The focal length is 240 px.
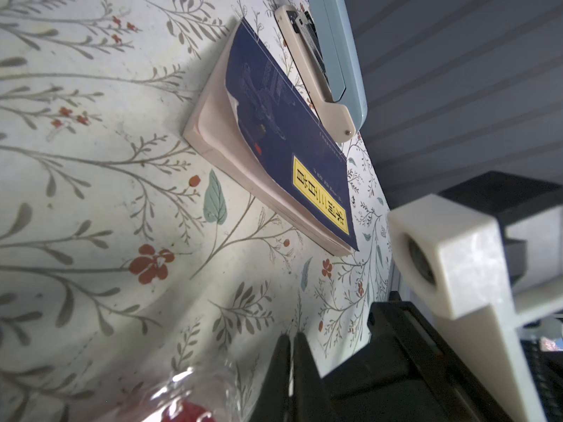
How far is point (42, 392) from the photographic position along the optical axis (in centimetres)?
8.3

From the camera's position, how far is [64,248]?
9.5 cm

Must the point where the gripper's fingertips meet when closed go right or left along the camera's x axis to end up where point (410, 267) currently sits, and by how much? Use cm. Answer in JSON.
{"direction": "right", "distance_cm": 4.3}

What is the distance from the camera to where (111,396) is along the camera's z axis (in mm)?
96

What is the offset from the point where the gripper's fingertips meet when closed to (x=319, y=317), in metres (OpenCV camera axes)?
(0.030, 0.039, 0.114)

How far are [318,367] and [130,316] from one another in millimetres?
154

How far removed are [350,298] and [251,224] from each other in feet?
0.520

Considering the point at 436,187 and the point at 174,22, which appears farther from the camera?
the point at 436,187

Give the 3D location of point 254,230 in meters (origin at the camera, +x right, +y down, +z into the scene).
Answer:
(-0.019, 0.014, 0.172)

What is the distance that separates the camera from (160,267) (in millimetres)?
119

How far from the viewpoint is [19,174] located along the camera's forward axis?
89mm

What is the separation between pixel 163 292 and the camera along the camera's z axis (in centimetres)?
11.8

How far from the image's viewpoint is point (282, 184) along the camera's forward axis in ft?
0.548

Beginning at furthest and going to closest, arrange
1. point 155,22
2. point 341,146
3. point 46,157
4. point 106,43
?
point 341,146
point 155,22
point 106,43
point 46,157

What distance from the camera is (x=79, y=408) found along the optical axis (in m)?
0.089

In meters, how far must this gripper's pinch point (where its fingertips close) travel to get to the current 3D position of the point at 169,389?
0.064

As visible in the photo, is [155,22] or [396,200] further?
[396,200]

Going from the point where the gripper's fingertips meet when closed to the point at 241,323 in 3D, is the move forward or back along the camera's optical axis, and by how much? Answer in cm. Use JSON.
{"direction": "forward", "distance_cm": 5.3}

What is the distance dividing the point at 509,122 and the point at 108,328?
535 millimetres

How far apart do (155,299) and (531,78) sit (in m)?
0.518

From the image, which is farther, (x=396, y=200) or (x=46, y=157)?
(x=396, y=200)

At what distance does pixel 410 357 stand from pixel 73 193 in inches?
6.42

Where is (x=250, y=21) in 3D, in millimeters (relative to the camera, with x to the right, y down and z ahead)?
(-28, -162, 218)

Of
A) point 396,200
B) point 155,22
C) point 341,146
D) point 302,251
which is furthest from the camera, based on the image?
point 396,200

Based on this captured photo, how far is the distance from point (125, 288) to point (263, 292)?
0.084m

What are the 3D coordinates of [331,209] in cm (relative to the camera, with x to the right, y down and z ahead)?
(5.0, -0.1, 23.0)

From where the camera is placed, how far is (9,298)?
0.082m
